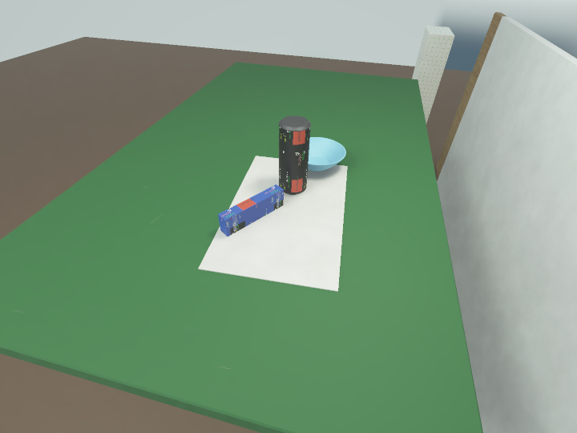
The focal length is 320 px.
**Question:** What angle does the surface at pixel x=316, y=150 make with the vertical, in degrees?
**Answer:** 47

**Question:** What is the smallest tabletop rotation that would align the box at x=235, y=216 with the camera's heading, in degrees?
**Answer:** 46

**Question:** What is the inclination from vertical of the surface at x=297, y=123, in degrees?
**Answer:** 89

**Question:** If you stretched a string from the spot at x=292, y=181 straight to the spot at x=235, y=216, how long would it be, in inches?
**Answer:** 5.3

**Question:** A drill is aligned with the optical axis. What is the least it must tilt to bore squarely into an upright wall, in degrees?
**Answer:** 41

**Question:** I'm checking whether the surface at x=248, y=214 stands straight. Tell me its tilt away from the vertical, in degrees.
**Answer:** 0

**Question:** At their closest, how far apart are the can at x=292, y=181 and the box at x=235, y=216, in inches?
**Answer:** 1.0

